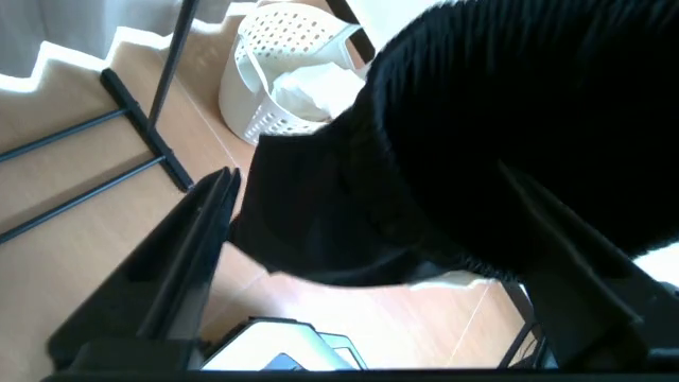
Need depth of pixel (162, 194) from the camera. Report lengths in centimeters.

about 98.3 centimeters

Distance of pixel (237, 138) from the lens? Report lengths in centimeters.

about 115.5 centimeters

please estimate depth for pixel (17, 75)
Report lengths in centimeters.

about 83.1 centimeters

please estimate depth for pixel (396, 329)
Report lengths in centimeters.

about 134.3 centimeters

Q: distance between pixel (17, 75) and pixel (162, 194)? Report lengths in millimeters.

about 430 millimeters

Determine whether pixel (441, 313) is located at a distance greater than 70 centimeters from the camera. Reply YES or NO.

YES

